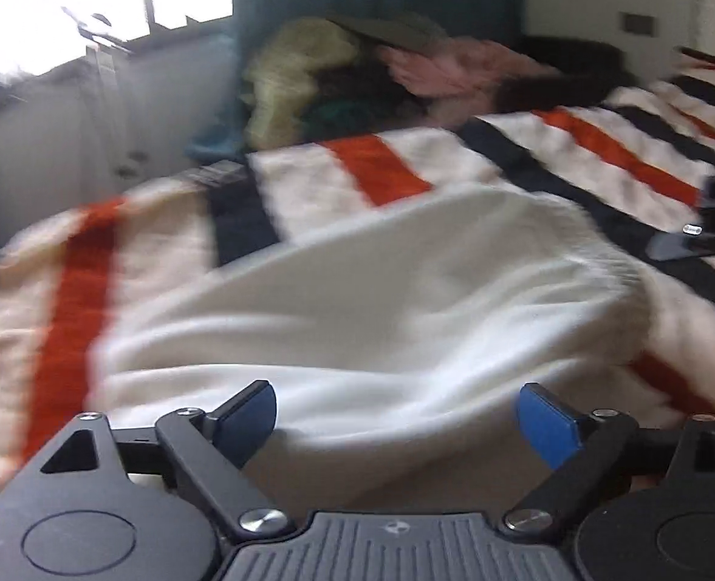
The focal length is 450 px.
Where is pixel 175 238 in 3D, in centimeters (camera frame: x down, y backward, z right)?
(-6.0, -50.4, -21.9)

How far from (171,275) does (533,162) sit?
19.24 inches

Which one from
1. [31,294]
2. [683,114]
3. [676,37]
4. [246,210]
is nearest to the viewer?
[31,294]

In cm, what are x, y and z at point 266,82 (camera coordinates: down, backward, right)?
(-62.8, -124.0, -28.7)

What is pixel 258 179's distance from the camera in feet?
1.954

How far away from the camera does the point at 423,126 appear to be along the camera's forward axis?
1220 mm

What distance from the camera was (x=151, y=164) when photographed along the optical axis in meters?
1.458

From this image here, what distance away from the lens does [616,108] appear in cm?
73.0

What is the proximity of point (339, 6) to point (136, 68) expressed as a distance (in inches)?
29.79

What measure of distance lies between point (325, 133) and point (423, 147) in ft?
2.090

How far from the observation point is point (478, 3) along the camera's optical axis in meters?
1.519

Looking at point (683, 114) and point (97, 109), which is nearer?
point (683, 114)

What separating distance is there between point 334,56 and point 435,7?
1.951 feet

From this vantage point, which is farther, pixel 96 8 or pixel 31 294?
pixel 96 8

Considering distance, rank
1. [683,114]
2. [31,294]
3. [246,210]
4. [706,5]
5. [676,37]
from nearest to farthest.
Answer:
[31,294]
[246,210]
[683,114]
[706,5]
[676,37]

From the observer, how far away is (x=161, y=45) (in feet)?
4.434

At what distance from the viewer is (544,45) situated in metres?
1.553

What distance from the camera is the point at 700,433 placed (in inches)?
2.87

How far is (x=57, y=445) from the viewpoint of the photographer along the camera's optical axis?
7.9cm

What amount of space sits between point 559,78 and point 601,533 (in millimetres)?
1370

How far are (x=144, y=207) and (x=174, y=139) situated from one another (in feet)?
3.542

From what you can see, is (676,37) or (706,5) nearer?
(706,5)

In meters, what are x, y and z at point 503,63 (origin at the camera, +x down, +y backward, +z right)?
(-0.728, -1.245, 0.454)
